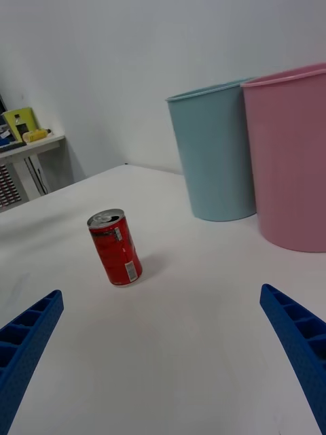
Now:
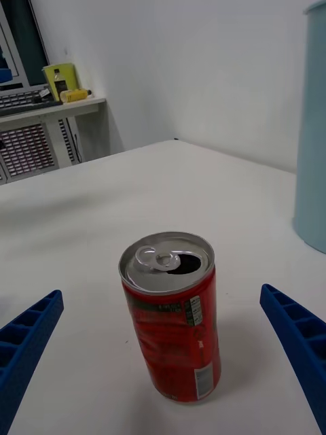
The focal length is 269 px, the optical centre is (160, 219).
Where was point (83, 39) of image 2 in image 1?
[38, 88]
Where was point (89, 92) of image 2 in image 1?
[49, 131]
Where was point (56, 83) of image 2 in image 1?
[17, 126]
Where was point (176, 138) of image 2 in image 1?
[126, 163]
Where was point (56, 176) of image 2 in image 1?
[34, 204]
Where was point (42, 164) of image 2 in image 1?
[8, 201]
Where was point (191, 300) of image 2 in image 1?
[115, 228]
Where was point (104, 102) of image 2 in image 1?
[64, 138]
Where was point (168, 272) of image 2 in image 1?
[106, 221]
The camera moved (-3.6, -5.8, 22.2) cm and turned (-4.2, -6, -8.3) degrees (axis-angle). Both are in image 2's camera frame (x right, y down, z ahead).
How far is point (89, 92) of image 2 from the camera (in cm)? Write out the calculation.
In image 1: (49, 131)
Lens distortion: small
With the camera's turn undone = (49, 131) rotated by (4.2, 6, 8.3) degrees = (93, 99)
Parallax in y = 99 - 92 = 7 px, too small to triangulate
Depth ≈ 168.2 cm
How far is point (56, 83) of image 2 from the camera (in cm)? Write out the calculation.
In image 1: (17, 126)
Lens distortion: small
With the camera's turn undone = (17, 126) rotated by (4.2, 6, 8.3) degrees = (63, 91)
Parallax in y = 91 - 83 = 8 px, too small to triangulate
Depth ≈ 157.6 cm
